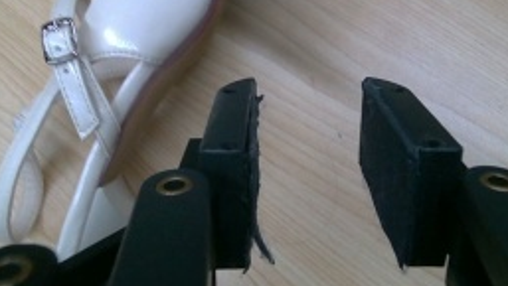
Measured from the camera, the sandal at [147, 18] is 17 cm away.
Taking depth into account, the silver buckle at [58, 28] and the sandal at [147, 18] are 3 cm apart.
